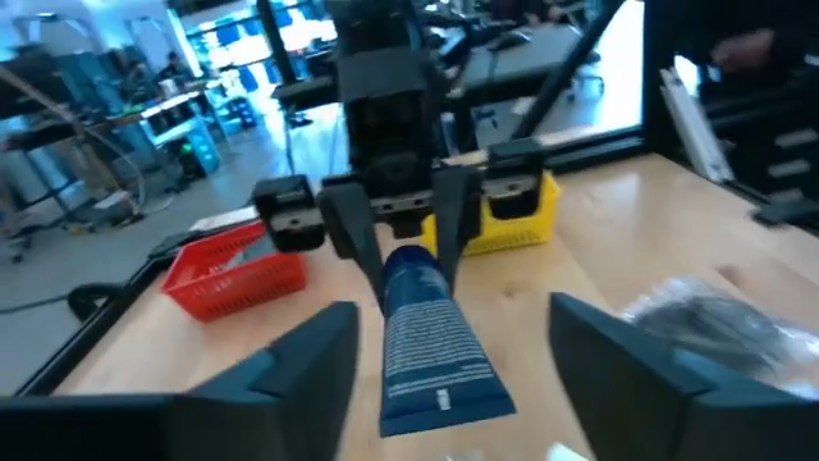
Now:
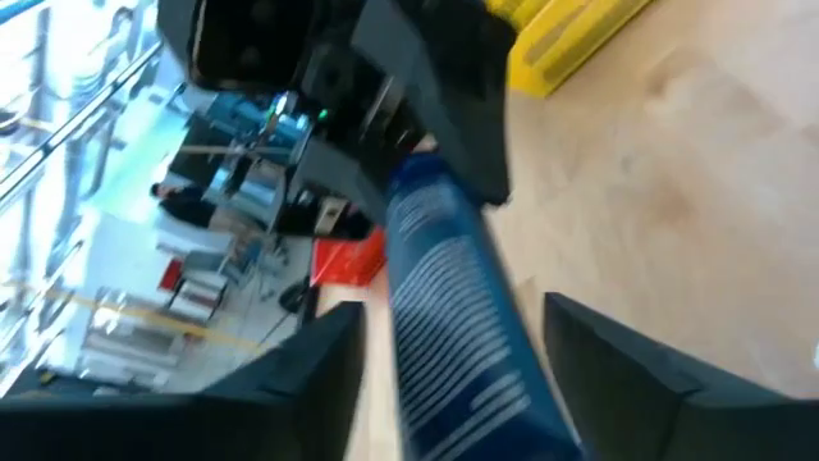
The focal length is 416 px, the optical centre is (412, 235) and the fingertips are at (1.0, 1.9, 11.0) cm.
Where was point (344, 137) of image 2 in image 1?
[370, 199]
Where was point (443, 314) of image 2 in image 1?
[438, 332]
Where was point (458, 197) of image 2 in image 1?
[443, 283]
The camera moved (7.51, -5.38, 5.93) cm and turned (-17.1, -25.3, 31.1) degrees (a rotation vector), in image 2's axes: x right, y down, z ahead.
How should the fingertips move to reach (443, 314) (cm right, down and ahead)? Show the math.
Match in image 1: (438, 332)
Lens distortion: small
Corrected for the turn = (438, 332) rotated by (17.1, 25.3, -31.1) degrees = (651, 130)
Parallax in x = 651 - 443 = 208 px
Pixels from centre = 651 - 412 = 239 px
Depth = (focal length * move right - pixels from centre * move ahead) / parallax = (416 * 7.51 - 239 * 5.93) / 208 = (3124.16 - 1417.27) / 208 = 1706.89 / 208 = 8.2 cm
Right of the camera = (x - centre x) * depth / focal length = (443 - 412) * 8.2 / 416 = 0.6 cm
Down from the camera = (y - centre y) * depth / focal length = (314 - 235) * 8.2 / 416 = 1.6 cm
From the fingertips = (right, down, depth) - fingertips = (0.6, 1.6, 8.2) - (1.0, 1.9, 11.0) = (-0.4, -0.3, -2.8) cm
If I closed now, would that point be between the fingertips? maybe
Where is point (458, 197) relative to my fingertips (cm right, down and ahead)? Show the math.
Match in image 1: (443, 283)
Lens distortion: small
Corrected for the turn = (443, 283) rotated by (17.1, 25.3, -31.1) degrees = (630, 77)
Parallax in x = 630 - 458 = 172 px
Pixels from centre = 630 - 412 = 218 px
Depth = (focal length * move right - pixels from centre * move ahead) / parallax = (416 * 7.51 - 218 * 5.93) / 172 = (3124.16 - 1292.74) / 172 = 1831.42 / 172 = 10.6 cm
Right of the camera = (x - centre x) * depth / focal length = (458 - 412) * 10.6 / 416 = 1.2 cm
Down from the camera = (y - centre y) * depth / focal length = (197 - 235) * 10.6 / 416 = -1.0 cm
From the fingertips = (right, down, depth) - fingertips = (1.2, -1.0, 10.6) - (1.0, 1.9, 11.0) = (0.2, -2.9, -0.4) cm
If I closed now, would that point be between the fingertips? no
